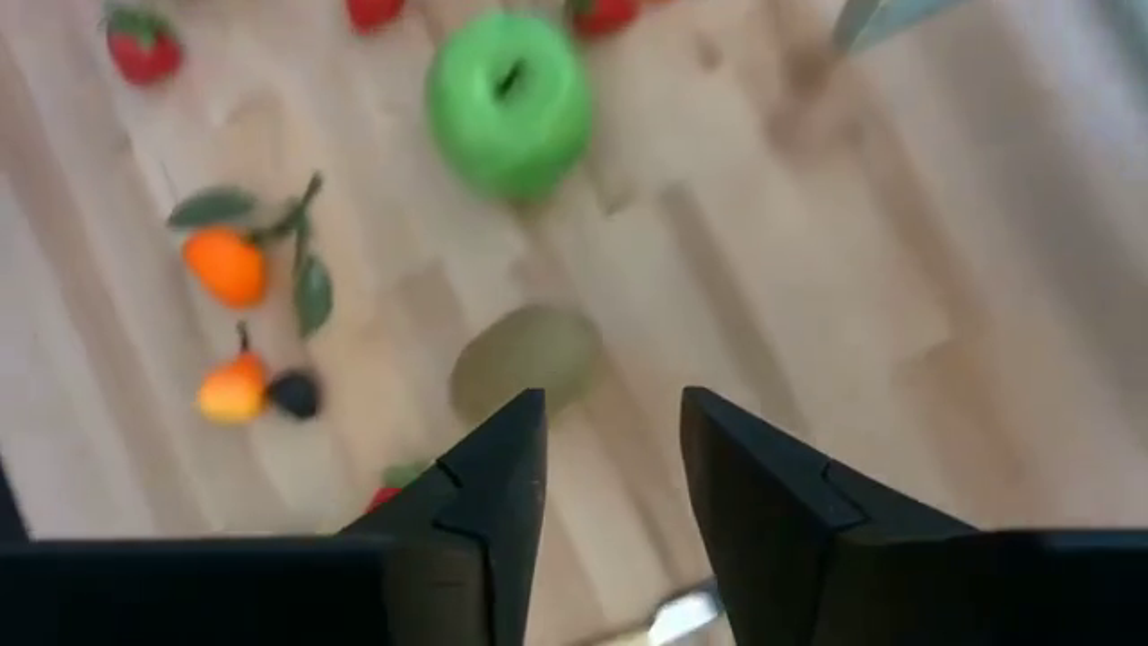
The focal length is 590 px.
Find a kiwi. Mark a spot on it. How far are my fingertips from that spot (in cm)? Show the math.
Where the fingertips would meet: pixel (628, 419), depth: about 10.9 cm
Kiwi: pixel (526, 359), depth: about 25.5 cm
Ahead = object depth - fingertip depth = 25.5 - 10.9 = 14.6 cm
Right of the fingertips: about -3.0 cm
Down from the fingertips: about -0.1 cm
Distance = sqrt(ahead^2 + right^2 + down^2) = sqrt(14.6^2 + (-3.0)^2 + (-0.1)^2) = 14.9 cm
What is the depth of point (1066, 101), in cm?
28.0
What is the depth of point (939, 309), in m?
0.281
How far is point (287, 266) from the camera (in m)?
0.312
